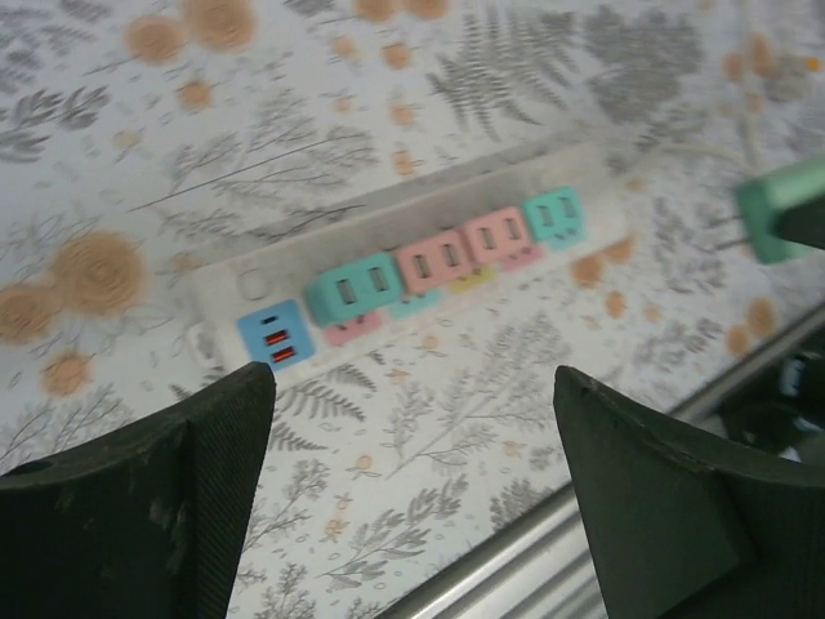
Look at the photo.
Question: For my lab report, what is the width of the socket strip in centimetres? Digits only.
Answer: 7.6

Question: Is the width of the blue USB block located at (x=365, y=284) above 1 cm? True or false?
Answer: true

